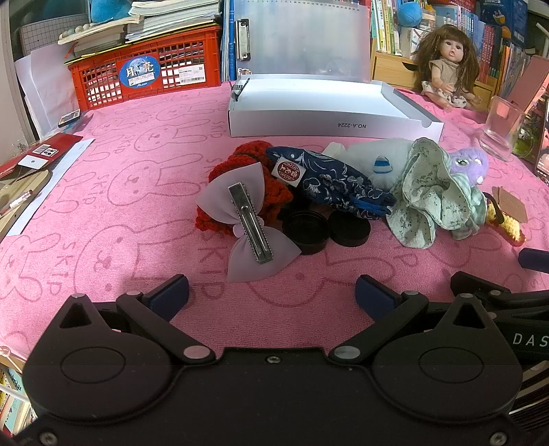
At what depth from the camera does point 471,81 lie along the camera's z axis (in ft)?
1.474

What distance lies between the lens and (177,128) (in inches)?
13.04

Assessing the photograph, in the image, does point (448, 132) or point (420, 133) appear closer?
point (420, 133)

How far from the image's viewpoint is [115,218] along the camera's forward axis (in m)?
0.196

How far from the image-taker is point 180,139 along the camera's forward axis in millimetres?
302

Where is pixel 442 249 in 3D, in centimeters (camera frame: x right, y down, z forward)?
(13.7, 2.7, 17.4)

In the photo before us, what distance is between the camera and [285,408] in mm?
41

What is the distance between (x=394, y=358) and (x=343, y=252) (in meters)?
0.123

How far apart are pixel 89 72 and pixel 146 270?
0.588 meters

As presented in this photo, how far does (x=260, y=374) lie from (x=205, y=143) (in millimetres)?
280

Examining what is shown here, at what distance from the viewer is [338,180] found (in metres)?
0.165

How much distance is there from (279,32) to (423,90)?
37.2cm

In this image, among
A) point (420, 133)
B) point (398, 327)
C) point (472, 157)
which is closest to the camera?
point (398, 327)

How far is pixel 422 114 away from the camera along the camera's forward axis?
335 millimetres

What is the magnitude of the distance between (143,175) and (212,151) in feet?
0.268

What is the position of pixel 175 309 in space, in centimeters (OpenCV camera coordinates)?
(-5.3, 5.0, 12.5)

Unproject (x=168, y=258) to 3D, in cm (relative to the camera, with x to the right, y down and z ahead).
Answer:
(-7.3, 3.0, 16.7)

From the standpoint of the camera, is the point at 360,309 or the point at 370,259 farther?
the point at 370,259

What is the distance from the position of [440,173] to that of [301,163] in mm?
105

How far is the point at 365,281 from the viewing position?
0.130m

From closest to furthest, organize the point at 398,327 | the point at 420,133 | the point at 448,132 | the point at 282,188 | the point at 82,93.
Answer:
the point at 398,327
the point at 282,188
the point at 420,133
the point at 448,132
the point at 82,93

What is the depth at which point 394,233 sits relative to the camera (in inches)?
7.25
